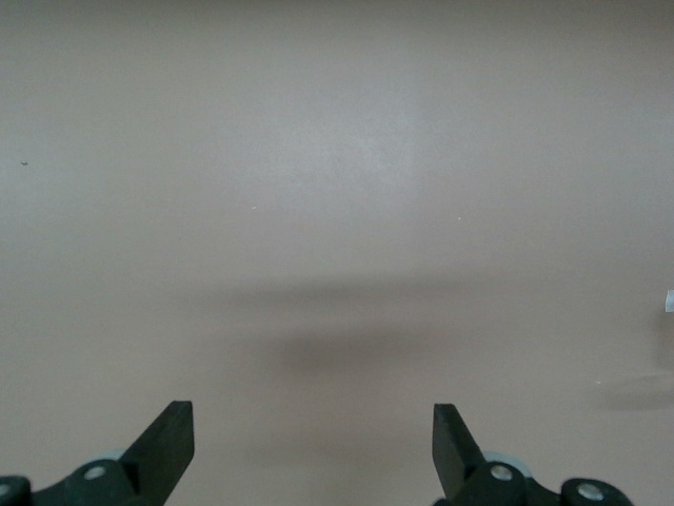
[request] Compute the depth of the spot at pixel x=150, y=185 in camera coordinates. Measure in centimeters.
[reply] 54 centimeters or so.
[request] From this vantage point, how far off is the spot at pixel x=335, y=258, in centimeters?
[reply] Close to 55 centimeters.
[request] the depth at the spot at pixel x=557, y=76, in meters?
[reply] 0.52 meters or so.
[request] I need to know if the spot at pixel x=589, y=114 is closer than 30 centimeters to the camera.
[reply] No
